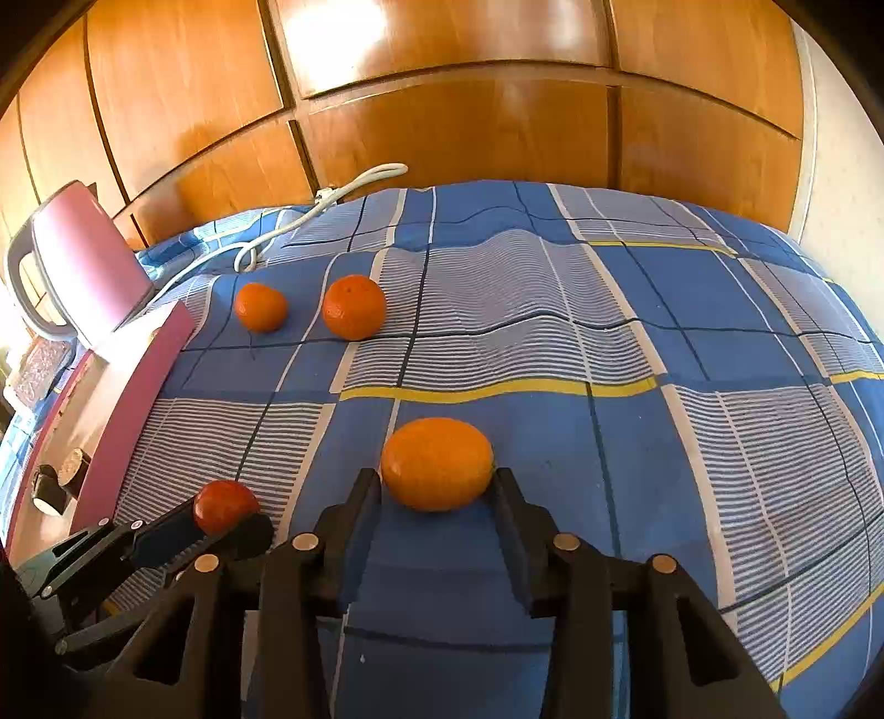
### For a person standing where the camera is and facing the same way, which hand, right or left, is farther from the red-orange mandarin at (224, 505)?
right

### Is it wrong to say that the larger orange mandarin at (437, 463) sits right of the red-orange mandarin at (224, 505) from the camera's point of view?
no

